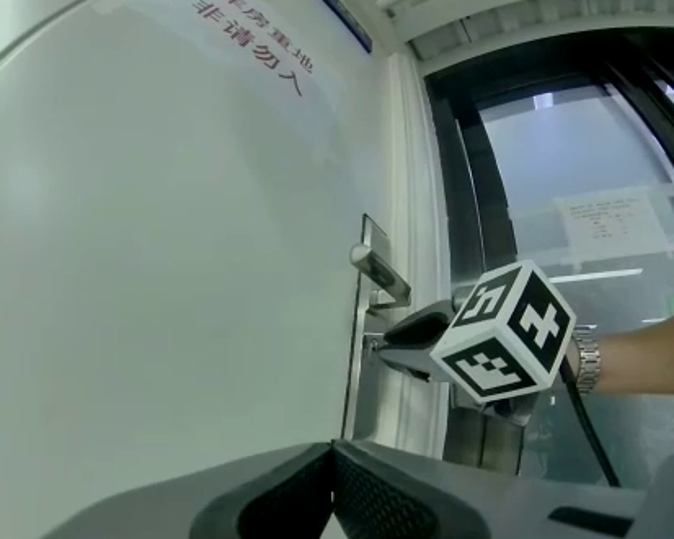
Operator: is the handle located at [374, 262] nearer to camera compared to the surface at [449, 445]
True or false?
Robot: true
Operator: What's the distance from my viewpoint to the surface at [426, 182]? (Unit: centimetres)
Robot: about 54 cm
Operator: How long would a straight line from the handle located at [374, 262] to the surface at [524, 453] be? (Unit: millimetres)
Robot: about 678 mm
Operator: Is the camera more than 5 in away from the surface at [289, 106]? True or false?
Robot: true
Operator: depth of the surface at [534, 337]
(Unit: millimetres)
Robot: about 128 mm
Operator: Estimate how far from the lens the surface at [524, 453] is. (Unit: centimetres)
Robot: about 44 cm
